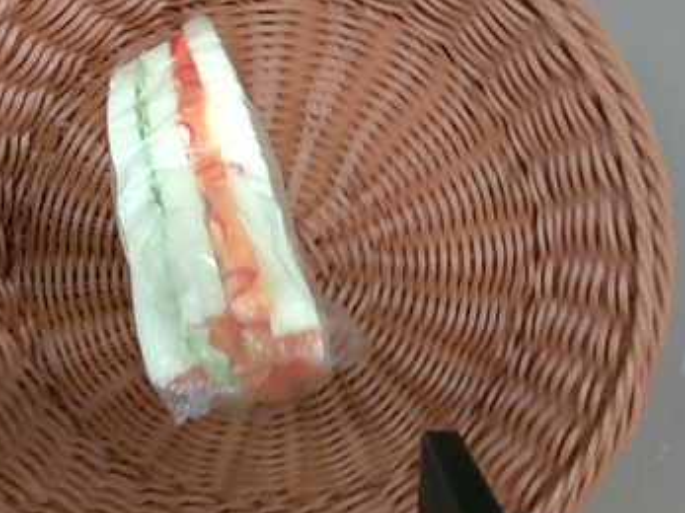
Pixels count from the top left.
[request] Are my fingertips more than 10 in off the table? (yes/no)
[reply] No.
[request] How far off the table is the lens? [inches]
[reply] 12.9
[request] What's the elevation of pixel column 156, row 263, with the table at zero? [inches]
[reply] 4.6
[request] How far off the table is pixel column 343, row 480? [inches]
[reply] 0.6
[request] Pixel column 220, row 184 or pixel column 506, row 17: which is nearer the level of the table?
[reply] pixel column 506, row 17
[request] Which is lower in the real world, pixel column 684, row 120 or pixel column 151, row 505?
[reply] pixel column 684, row 120
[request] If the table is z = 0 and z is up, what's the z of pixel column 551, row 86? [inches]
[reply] 1.5
